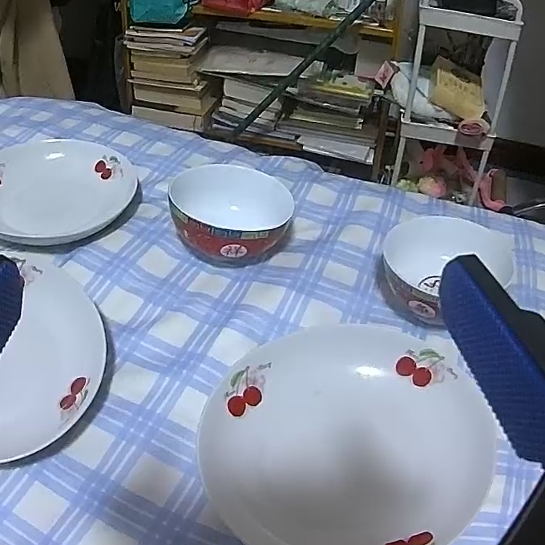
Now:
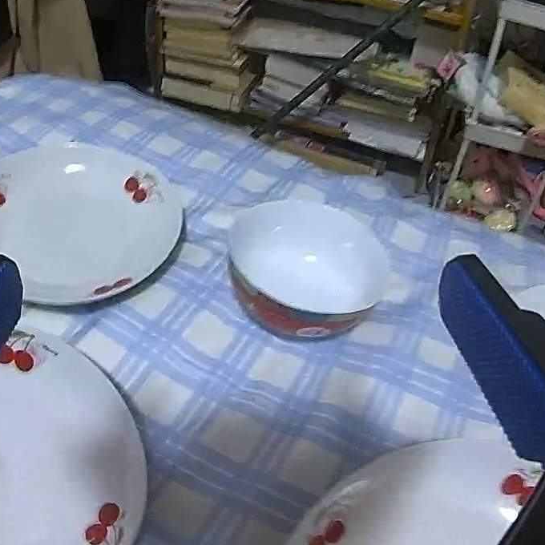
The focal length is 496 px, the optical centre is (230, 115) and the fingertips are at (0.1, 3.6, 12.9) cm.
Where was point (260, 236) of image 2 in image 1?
[192, 186]
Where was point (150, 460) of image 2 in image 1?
[110, 348]
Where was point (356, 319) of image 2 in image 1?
[268, 242]
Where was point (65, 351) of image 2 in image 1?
[49, 269]
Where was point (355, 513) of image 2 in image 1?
[269, 382]
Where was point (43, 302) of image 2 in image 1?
[34, 244]
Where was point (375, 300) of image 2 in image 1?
[282, 225]
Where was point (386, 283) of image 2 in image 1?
[300, 225]
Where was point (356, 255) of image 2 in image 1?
[269, 197]
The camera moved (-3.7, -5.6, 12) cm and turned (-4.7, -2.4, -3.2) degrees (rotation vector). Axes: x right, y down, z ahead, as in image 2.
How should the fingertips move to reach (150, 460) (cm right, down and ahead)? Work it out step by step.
In image 1: (110, 348)
Lens distortion: too large to triangulate
Estimated depth ≈ 22.8 cm
Right of the camera ≈ -4.6 cm
Down from the camera ≈ 19.5 cm
From the fingertips = (right, down, depth) − fingertips = (-4.6, 19.5, 22.8) − (0.1, 3.6, 12.9) = (-4.7, 15.9, 9.9) cm
Between the fingers? no
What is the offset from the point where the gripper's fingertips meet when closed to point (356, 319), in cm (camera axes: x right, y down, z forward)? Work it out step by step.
In image 1: (268, 242)
Lens distortion: too large to triangulate
Estimated depth ≈ 28.3 cm
Right of the camera ≈ 7.8 cm
Down from the camera ≈ 12.7 cm
From the fingertips = (right, down, depth) − fingertips = (7.8, 12.7, 28.3) − (0.1, 3.6, 12.9) = (7.7, 9.1, 15.4) cm
Between the fingers? no
